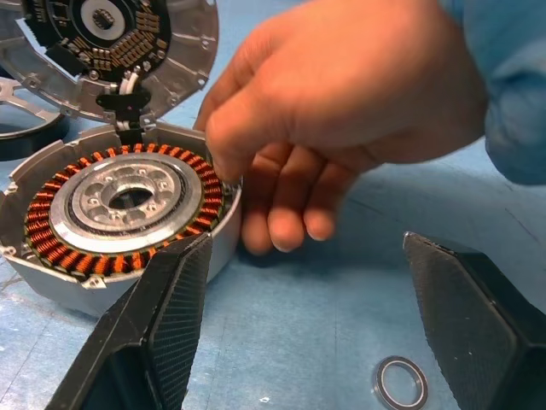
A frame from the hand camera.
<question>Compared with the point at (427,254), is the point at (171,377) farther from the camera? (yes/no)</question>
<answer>no</answer>
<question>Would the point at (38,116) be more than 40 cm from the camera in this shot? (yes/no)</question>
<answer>no</answer>
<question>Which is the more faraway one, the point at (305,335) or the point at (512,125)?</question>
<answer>point at (305,335)</answer>
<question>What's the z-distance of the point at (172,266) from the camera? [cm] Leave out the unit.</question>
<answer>7.4</answer>
